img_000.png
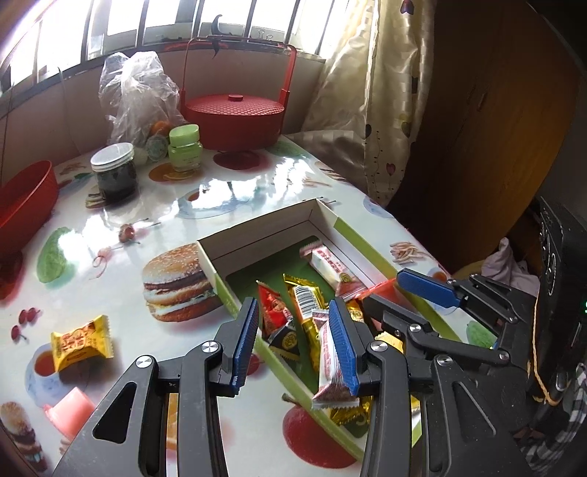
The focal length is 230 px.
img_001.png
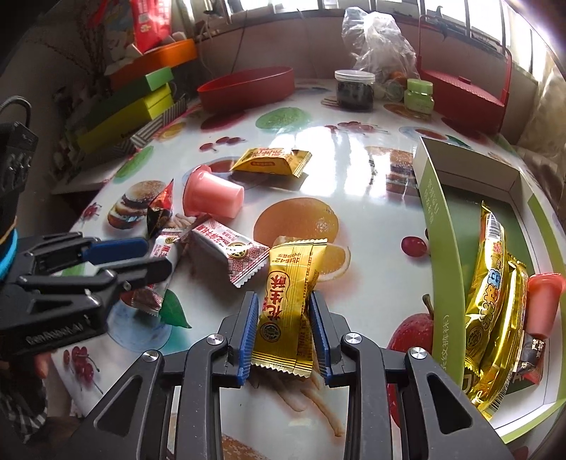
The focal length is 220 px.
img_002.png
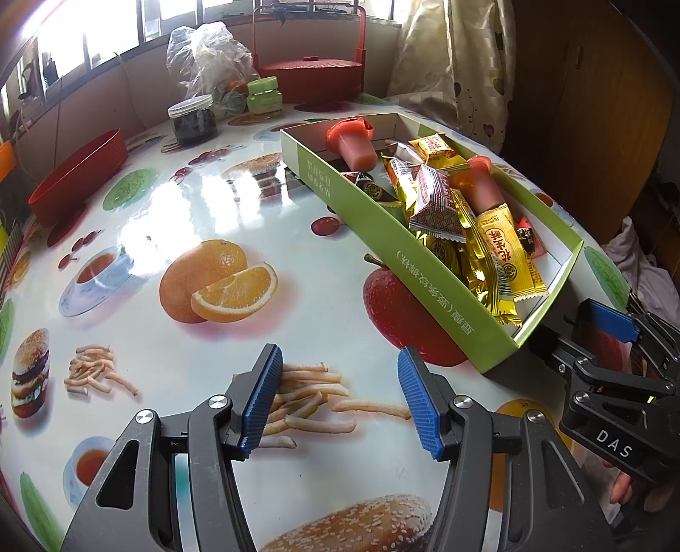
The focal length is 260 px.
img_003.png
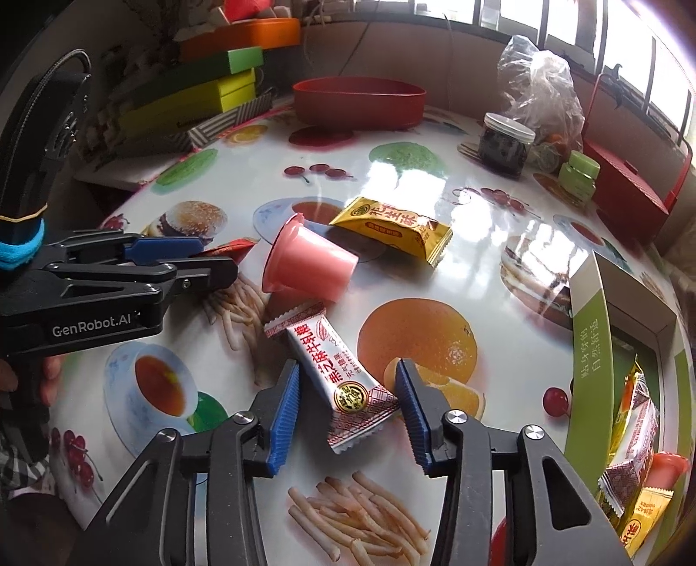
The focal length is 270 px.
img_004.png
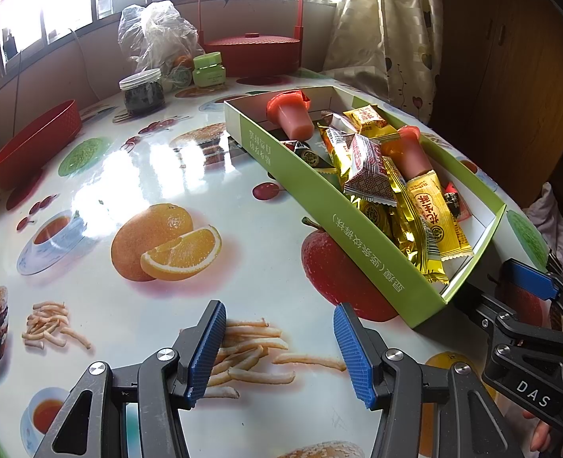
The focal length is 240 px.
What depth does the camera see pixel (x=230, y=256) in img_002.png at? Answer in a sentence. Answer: Judging by eye, pixel (x=230, y=256) in img_002.png is 16.4 cm from the camera.
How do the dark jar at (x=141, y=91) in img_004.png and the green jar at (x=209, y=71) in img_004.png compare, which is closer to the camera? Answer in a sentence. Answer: Of the dark jar at (x=141, y=91) in img_004.png and the green jar at (x=209, y=71) in img_004.png, the camera is closer to the dark jar.
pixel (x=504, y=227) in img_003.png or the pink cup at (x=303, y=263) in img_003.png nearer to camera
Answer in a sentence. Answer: In the depth comparison of pixel (x=504, y=227) in img_003.png and the pink cup at (x=303, y=263) in img_003.png, the closer one is the pink cup at (x=303, y=263) in img_003.png.
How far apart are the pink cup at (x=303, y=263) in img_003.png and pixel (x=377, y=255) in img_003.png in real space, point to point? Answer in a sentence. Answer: The pink cup at (x=303, y=263) in img_003.png and pixel (x=377, y=255) in img_003.png are 6.0 cm apart.
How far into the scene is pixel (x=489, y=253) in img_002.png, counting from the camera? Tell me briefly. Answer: The depth at pixel (x=489, y=253) in img_002.png is 13.8 cm.
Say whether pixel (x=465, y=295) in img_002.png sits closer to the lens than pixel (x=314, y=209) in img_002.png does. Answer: yes
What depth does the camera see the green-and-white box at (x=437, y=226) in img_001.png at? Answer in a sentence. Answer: Along the camera's viewing axis, the green-and-white box at (x=437, y=226) in img_001.png is 12.4 cm out.
